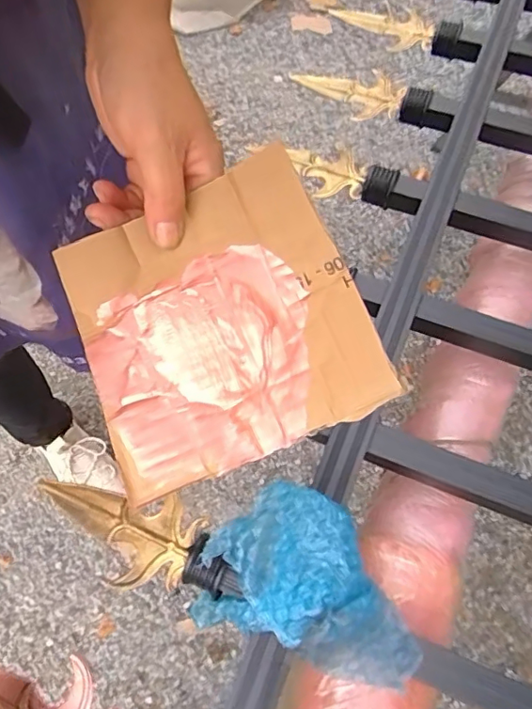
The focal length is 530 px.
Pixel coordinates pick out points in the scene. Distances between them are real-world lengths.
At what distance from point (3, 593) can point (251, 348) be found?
35.58 inches

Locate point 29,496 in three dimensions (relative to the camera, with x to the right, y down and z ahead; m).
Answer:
(-0.446, 0.267, 0.992)

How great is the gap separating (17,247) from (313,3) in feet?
5.096

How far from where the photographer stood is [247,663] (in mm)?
353

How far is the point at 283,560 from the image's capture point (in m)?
0.363

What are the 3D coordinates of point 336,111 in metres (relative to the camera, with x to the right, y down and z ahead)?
(0.190, -0.652, 1.410)

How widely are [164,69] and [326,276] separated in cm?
13.8

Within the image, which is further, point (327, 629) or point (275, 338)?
point (327, 629)

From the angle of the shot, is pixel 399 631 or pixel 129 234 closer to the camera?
pixel 129 234

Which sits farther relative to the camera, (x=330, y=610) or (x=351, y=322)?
(x=330, y=610)

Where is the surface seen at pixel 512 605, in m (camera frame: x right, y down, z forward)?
(0.455, 0.462, 0.970)

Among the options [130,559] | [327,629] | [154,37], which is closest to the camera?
[154,37]

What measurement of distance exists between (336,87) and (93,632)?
0.925 metres

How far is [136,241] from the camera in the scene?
30.7 cm

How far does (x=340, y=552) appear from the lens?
0.363 metres

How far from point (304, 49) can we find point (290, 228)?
57.58 inches

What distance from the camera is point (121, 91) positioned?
27.3cm

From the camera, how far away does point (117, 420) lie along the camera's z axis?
0.287m

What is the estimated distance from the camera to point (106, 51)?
27.5 centimetres

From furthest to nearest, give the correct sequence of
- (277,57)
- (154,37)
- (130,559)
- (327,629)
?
(277,57), (130,559), (327,629), (154,37)

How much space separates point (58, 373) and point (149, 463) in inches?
35.03

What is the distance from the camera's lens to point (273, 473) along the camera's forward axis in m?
1.020

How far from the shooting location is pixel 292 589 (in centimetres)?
35.5
